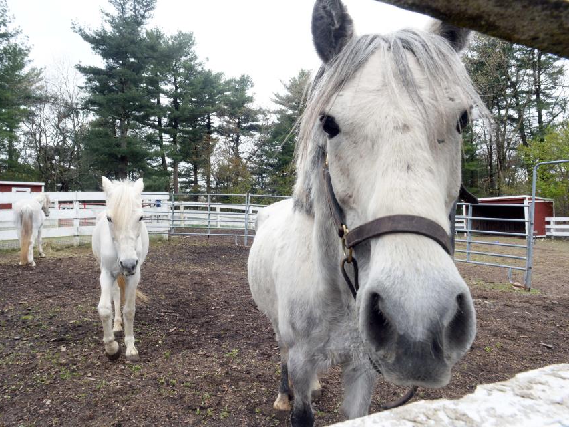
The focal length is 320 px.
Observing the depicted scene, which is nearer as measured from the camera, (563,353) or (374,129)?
(374,129)

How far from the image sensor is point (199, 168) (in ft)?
82.0

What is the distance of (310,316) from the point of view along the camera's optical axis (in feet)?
5.64

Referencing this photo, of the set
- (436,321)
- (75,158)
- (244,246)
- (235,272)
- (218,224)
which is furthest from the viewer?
(75,158)

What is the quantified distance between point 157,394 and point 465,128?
3175 millimetres

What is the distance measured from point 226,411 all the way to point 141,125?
21969mm

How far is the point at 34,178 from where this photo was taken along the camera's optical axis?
79.8 ft

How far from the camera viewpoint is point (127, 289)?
365cm

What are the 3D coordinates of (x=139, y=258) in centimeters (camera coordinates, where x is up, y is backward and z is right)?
(-58, -397, -186)

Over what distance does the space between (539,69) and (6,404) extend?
25953 mm

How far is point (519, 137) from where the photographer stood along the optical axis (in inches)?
870

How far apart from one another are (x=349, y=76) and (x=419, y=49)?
1.00 ft

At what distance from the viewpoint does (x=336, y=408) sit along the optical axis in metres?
2.78

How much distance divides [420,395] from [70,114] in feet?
95.3

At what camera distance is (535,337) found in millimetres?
4148

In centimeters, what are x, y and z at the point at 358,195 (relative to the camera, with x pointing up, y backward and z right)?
(7, -115, 27)

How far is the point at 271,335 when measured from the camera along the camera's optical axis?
166 inches

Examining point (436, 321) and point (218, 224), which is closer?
point (436, 321)

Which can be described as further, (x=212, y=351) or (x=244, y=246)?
(x=244, y=246)

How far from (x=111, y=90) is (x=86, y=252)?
47.4ft

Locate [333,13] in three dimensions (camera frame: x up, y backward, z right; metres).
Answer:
(0.87, -1.38, 0.21)

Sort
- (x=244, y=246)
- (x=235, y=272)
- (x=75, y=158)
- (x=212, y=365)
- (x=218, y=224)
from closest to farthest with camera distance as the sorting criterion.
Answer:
(x=212, y=365)
(x=235, y=272)
(x=244, y=246)
(x=218, y=224)
(x=75, y=158)

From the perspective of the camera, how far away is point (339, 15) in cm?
140
